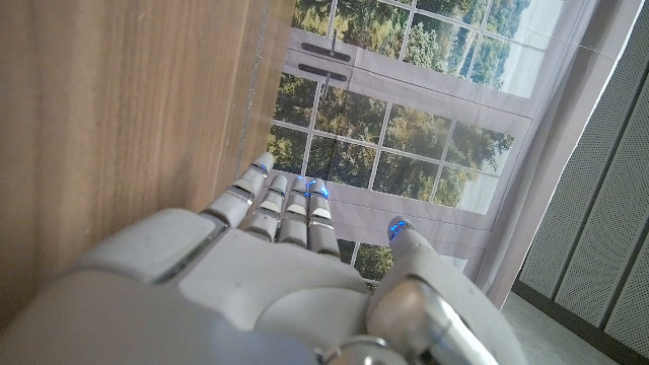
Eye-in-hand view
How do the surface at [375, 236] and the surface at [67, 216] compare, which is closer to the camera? The surface at [67, 216]
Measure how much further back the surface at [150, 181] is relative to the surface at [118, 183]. 28 mm
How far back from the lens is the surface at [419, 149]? 648 mm
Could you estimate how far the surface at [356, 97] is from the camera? 601 mm
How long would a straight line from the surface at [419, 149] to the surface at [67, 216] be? 675 mm
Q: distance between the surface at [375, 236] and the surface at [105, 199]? 638 mm
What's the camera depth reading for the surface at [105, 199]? 115 mm
